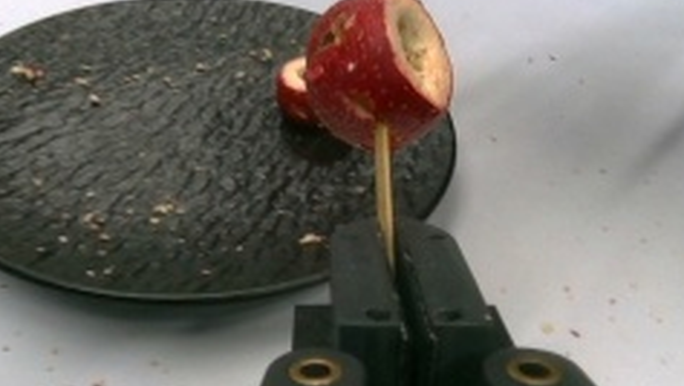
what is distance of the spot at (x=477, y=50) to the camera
37.3 cm.
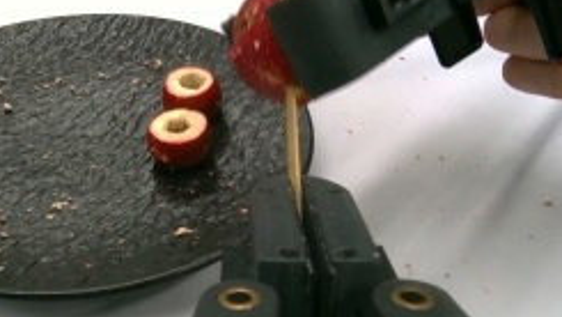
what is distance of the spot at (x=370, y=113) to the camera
30.3 cm.
